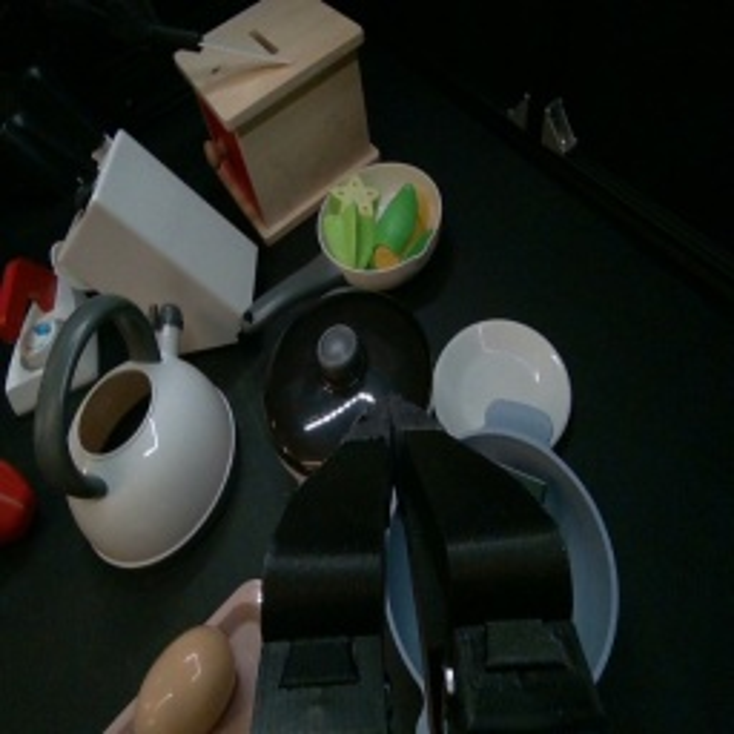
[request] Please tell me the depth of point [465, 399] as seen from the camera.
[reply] 340 mm
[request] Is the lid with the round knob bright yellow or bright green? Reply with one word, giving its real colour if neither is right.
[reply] Black
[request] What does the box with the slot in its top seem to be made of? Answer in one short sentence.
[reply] It seems to be made of light-coloured wood.
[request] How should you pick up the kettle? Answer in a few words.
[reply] Grip its curved grey handle.
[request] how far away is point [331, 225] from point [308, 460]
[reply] 199 mm
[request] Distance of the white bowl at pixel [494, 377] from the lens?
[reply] 347 mm
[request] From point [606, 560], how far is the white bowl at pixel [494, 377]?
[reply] 136 mm
